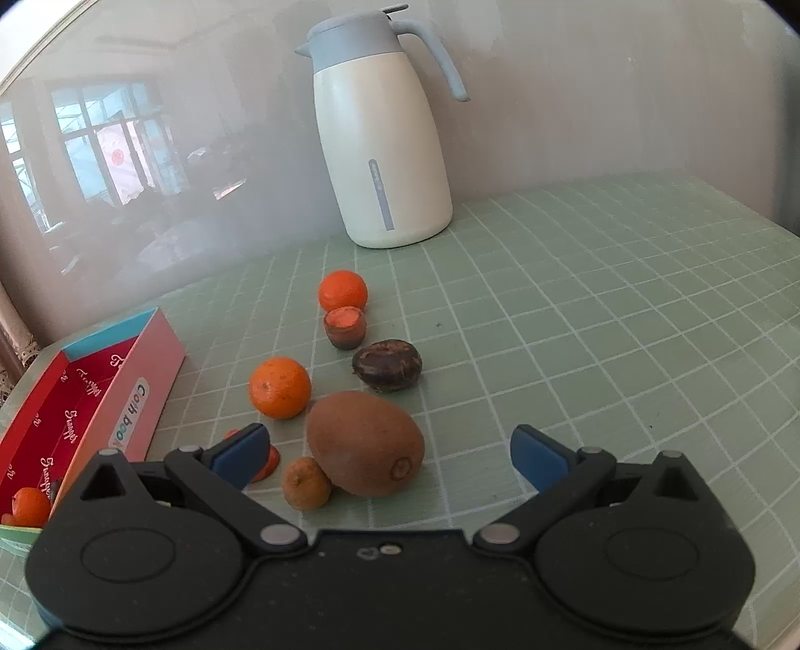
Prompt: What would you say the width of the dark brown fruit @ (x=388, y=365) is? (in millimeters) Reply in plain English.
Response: 39 millimeters or so.

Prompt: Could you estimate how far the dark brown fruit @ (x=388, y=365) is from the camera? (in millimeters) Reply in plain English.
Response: The camera is 207 millimeters from the dark brown fruit @ (x=388, y=365).

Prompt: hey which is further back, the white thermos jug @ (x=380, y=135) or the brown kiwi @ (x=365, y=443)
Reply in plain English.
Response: The more distant is the white thermos jug.

